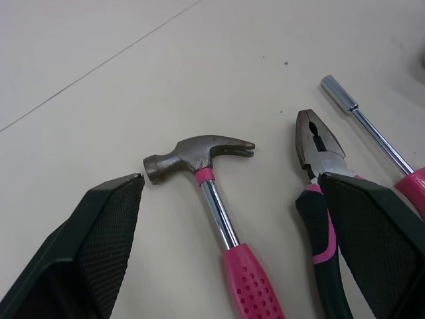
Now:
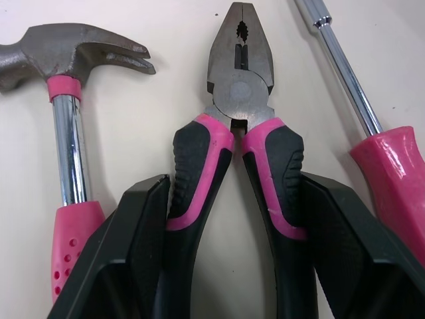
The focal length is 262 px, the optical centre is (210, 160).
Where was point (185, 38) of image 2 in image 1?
[266, 131]
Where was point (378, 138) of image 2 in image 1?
[413, 176]
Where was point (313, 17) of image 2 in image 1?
[346, 106]
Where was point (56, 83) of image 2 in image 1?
[203, 173]
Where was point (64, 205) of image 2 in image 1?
[228, 248]
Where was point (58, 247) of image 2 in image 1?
[234, 274]
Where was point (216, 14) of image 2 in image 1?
[281, 112]
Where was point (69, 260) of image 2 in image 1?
[245, 280]
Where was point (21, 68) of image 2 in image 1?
[176, 167]
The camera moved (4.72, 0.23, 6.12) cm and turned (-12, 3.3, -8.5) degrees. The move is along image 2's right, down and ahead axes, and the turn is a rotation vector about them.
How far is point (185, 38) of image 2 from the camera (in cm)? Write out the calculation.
In image 1: (266, 131)
Lens distortion: small
With the camera's turn undone = (266, 131) rotated by (12, -3.3, 8.5) degrees = (260, 82)
Shift in x = 260 - 185 = 75 px
Pixels from centre = 260 - 210 = 50 px
Depth = (focal length * move right - pixels from centre * move ahead) / shift = (262 * 4.72 - 50 * 6.12) / 75 = (1236.64 - 306) / 75 = 930.64 / 75 = 12.4 cm
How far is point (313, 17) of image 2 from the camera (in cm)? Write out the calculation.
In image 1: (346, 106)
Lens distortion: small
With the camera's turn undone = (346, 106) rotated by (12, -3.3, 8.5) degrees = (345, 69)
Shift in y = 69 - 17 = 52 px
Pixels from centre = 69 - 160 = -91 px
Depth = (focal length * move down - pixels from centre * move ahead) / shift = (262 * 0.23 - (-91) * 6.12) / 52 = (60.26 - (-556.92)) / 52 = 617.18 / 52 = 11.9 cm
